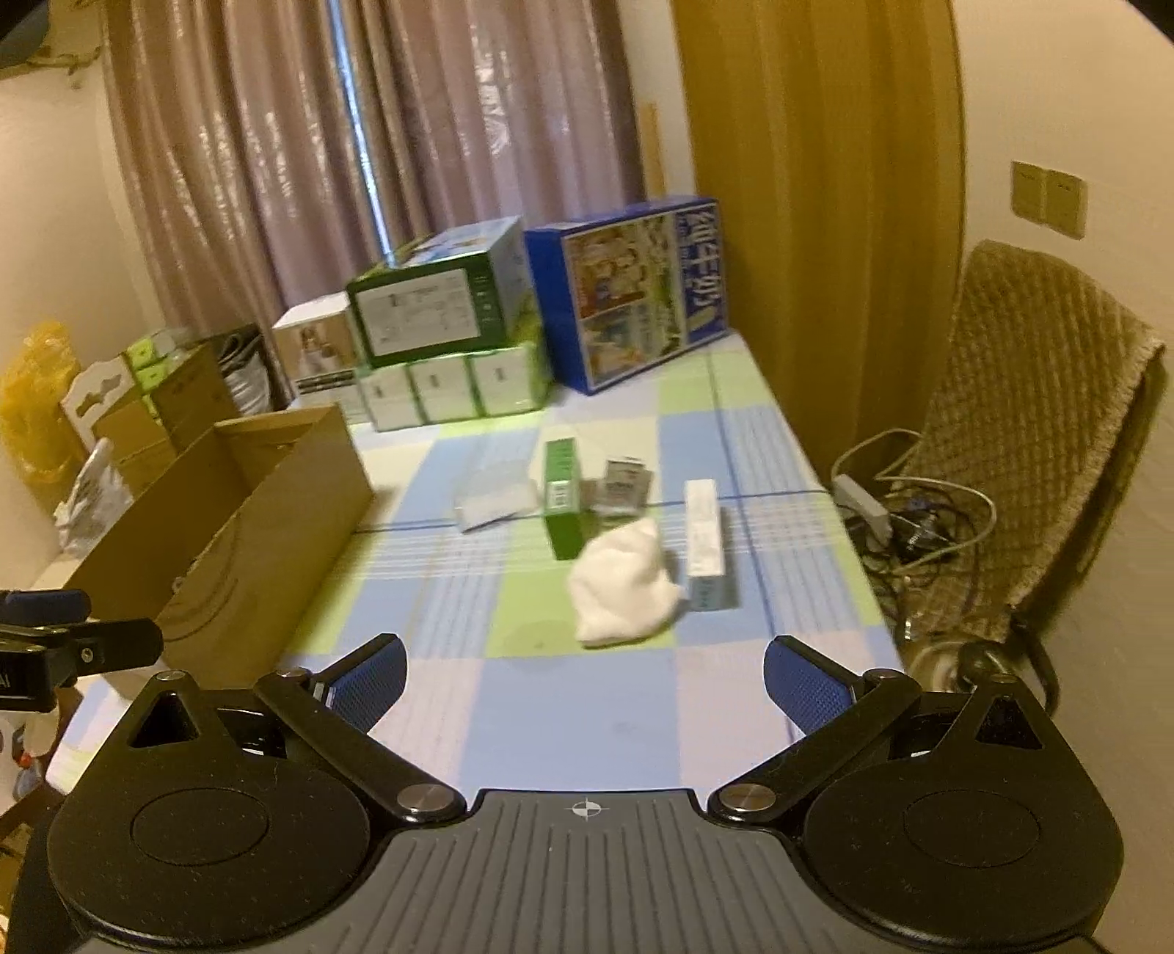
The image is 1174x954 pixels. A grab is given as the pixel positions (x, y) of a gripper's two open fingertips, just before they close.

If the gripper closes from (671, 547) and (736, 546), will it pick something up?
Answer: Yes

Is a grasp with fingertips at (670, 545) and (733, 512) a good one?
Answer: Yes

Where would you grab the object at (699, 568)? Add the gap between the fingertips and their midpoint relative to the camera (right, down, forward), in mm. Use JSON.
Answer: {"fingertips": [[677, 550], [730, 547]], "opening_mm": 47, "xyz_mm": [103, 36, 469]}

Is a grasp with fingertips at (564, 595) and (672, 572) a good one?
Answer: Yes

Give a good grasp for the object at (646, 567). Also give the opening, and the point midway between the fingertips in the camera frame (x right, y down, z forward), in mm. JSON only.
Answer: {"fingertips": [[566, 598], [672, 567]], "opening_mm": 90, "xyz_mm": [28, 61, 440]}

